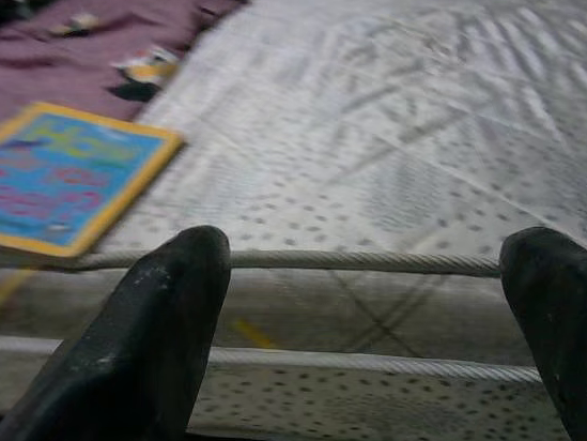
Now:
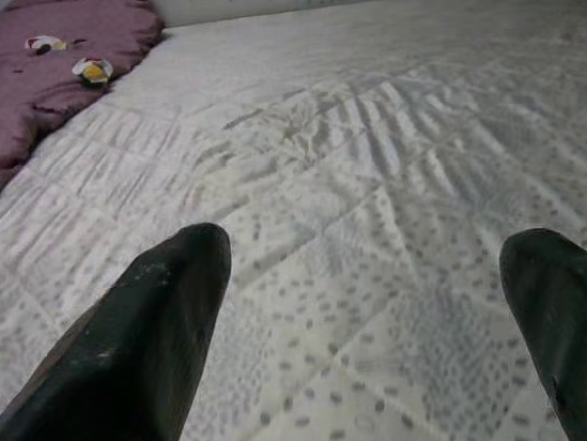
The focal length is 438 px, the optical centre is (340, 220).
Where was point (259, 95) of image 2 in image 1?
[395, 12]
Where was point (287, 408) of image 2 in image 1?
[460, 218]
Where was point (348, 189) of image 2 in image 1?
[495, 86]
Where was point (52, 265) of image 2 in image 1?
[237, 119]
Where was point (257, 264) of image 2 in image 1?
[418, 129]
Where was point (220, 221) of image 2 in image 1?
[376, 100]
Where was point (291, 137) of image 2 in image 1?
[430, 46]
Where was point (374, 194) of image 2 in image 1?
[522, 90]
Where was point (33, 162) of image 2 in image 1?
[198, 50]
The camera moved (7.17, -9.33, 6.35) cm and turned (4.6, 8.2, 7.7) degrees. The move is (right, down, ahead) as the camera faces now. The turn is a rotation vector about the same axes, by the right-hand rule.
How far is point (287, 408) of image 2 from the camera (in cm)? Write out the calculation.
Match in image 1: (460, 218)
Lens distortion: small
Without the rotation = (460, 218) rotated by (-4.6, -8.2, -7.7) degrees = (396, 241)
Parallax in y = 241 − 408 = -167 px
Pixels from centre = 241 − 220 = 21 px
Depth = (focal length × move down − pixels from centre × move ahead) ÷ parallax = (438 × (-9.33) − 21 × 6.35) ÷ (-167) = (-4086.54 − 133.35) ÷ (-167) = -4219.89 ÷ (-167) = 25.3 cm
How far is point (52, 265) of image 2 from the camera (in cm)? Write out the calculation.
Match in image 1: (237, 119)
Lens distortion: small
Without the rotation = (237, 119) rotated by (-4.6, -8.2, -7.7) degrees = (159, 171)
Parallax in x = 159 − 52 = 107 px
Pixels from centre = 159 − 340 = -181 px
Depth = (focal length × move right − pixels from centre × move ahead) ÷ parallax = (438 × 7.17 − (-181) × 6.35) ÷ 107 = (3140.46 − (-1149.35)) ÷ 107 = 4289.81 ÷ 107 = 40.1 cm
